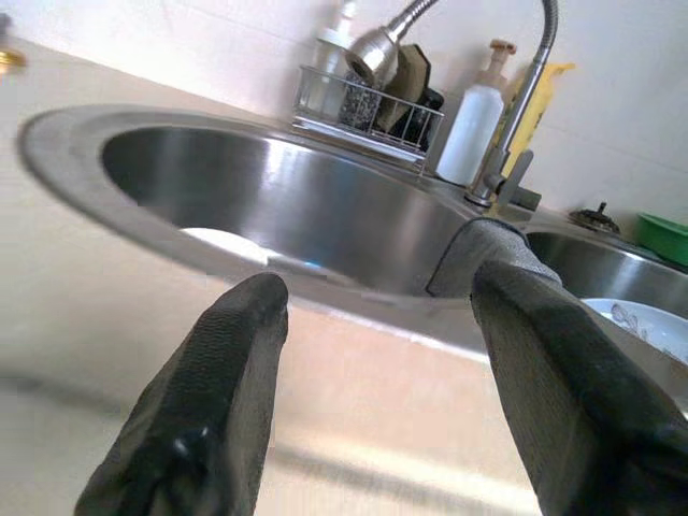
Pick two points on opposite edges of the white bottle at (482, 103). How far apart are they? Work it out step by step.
Physical span ≈ 19.0 cm
Opposite edges: (453, 181), (506, 42)
Apparent span = sqrt((506 - 453)^2 + (181 - 42)^2) = 149 px
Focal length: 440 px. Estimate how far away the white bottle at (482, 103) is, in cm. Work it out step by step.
Depth = focal length * physical span / apparent span = 440 * 19.0 / 149 = 56.1 cm
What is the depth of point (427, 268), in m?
0.524
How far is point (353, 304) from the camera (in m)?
0.204
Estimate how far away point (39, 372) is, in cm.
11.8
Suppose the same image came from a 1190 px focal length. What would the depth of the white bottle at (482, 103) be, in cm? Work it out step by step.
Depth = focal length * physical span / apparent span = 1190 * 19.0 / 149 = 151.7 cm
